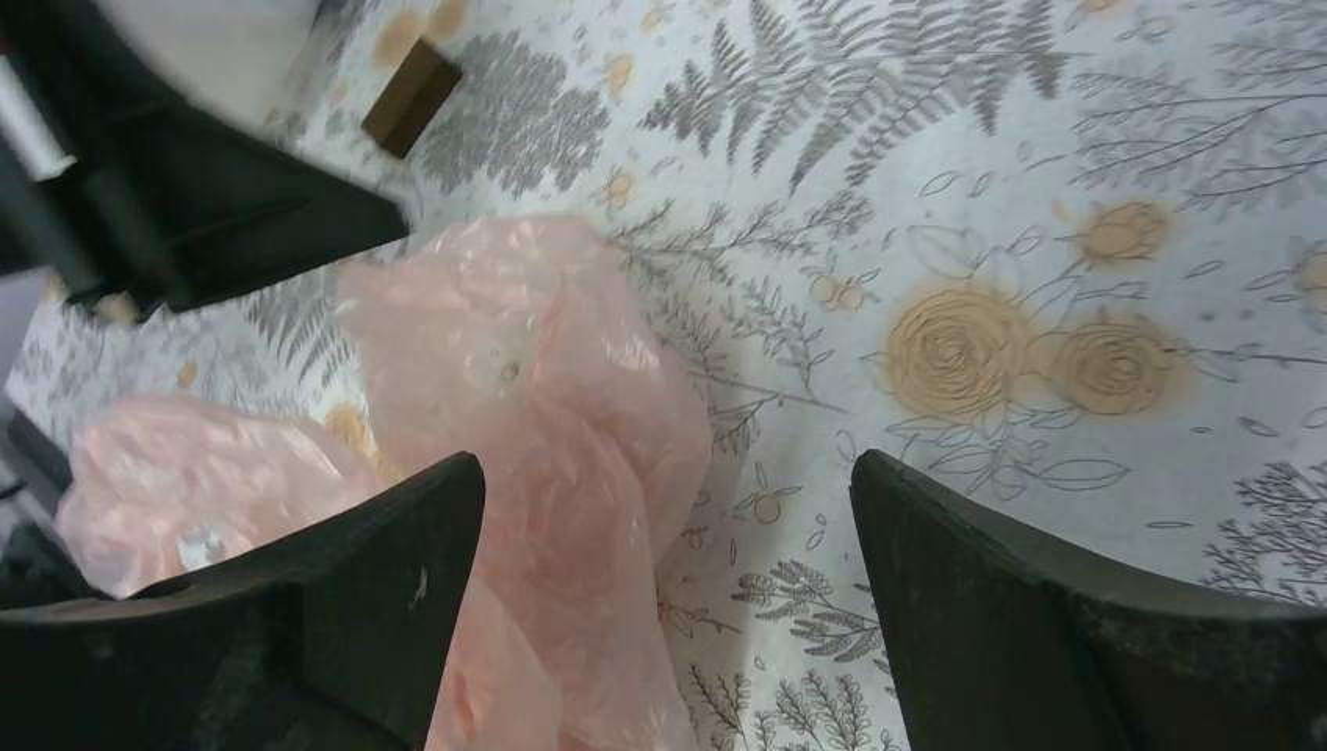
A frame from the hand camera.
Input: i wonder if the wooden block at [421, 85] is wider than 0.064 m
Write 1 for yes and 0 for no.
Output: 0
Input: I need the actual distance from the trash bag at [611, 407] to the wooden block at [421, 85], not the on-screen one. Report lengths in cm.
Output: 24 cm
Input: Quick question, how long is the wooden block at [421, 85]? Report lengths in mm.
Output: 56 mm
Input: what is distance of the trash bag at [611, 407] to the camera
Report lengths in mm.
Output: 213 mm
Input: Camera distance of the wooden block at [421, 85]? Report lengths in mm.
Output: 349 mm
